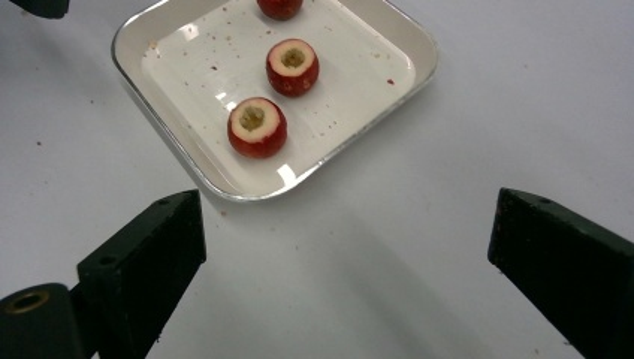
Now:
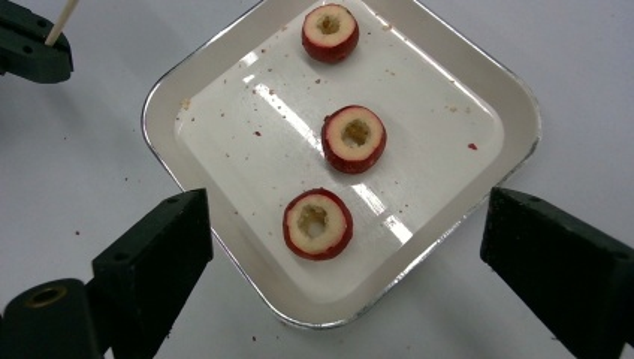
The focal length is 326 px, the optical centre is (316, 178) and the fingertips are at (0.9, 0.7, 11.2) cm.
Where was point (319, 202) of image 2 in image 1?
[258, 104]
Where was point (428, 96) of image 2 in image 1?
[357, 46]
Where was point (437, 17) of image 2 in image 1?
out of view
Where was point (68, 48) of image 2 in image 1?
out of view
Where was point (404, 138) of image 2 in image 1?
[336, 74]
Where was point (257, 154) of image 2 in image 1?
[212, 83]
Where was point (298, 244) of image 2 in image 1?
[238, 134]
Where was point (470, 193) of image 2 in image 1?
[385, 110]
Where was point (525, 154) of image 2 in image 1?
[425, 78]
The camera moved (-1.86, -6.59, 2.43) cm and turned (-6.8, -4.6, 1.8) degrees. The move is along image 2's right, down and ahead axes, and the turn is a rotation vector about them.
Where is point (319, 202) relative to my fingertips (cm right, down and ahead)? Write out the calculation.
Same point in image 1: (258, 104)
Lens distortion: small
Without the rotation = (258, 104) rotated by (6.8, 4.6, -1.8) degrees = (280, 65)
Parallax in y = 65 - 202 = -137 px
Pixels from centre = 65 - 178 = -113 px
Depth = (focal length × move down - pixels from centre × move ahead) / parallax = (326 × (-6.59) - (-113) × 2.43) / (-137) = (-2148.34 - (-274.59)) / (-137) = -1873.75 / (-137) = 13.7 cm
Right of the camera = (x - centre x) × depth / focal length = (319 - 316) × 13.7 / 326 = 0.1 cm
Down from the camera = (y - centre y) × depth / focal length = (202 - 178) × 13.7 / 326 = 1.0 cm
From the fingertips = (right, down, depth) - fingertips = (0.1, 1.0, 13.7) - (0.9, 0.7, 11.2) = (-0.8, 0.3, 2.5) cm
Is that point where the fingertips would close? no
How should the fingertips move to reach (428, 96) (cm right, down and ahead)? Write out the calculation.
Same point in image 1: (357, 46)
Lens distortion: small
Without the rotation = (357, 46) rotated by (6.8, 4.6, -1.8) degrees = (382, -6)
Parallax in y = -6 - 96 = -102 px
Pixels from centre = -6 - 178 = -184 px
Depth = (focal length × move down - pixels from centre × move ahead) / parallax = (326 × (-6.59) - (-184) × 2.43) / (-102) = (-2148.34 - (-447.12)) / (-102) = -1701.22 / (-102) = 16.7 cm
Right of the camera = (x - centre x) × depth / focal length = (428 - 316) × 16.7 / 326 = 5.7 cm
Down from the camera = (y - centre y) × depth / focal length = (96 - 178) × 16.7 / 326 = -4.2 cm
From the fingertips = (right, down, depth) - fingertips = (5.7, -4.2, 16.7) - (0.9, 0.7, 11.2) = (4.8, -4.9, 5.5) cm
Is that point where the fingertips would close? no
